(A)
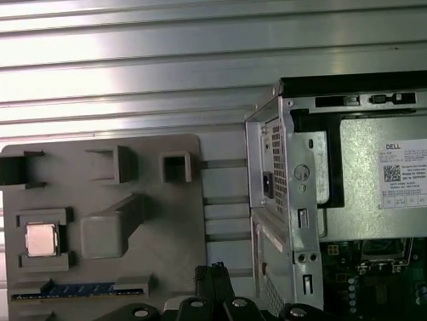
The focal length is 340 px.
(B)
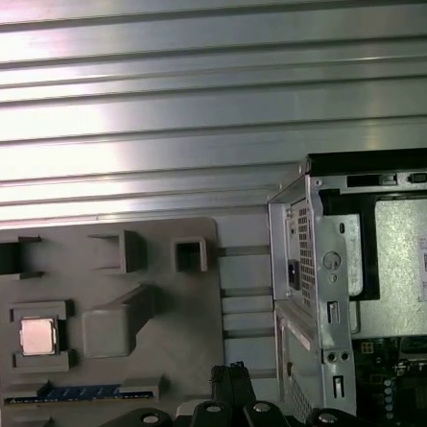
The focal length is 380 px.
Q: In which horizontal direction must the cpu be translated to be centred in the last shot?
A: right
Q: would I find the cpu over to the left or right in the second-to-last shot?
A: left
